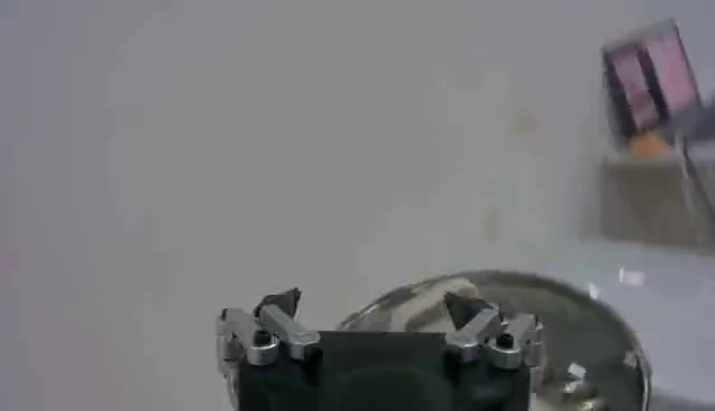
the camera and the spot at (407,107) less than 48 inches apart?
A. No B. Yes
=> B
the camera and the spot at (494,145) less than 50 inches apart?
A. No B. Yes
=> B
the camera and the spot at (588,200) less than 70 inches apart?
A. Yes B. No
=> A
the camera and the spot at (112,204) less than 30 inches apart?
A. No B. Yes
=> B
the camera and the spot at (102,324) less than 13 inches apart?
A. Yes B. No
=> B
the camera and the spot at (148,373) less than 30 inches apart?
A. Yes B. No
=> A
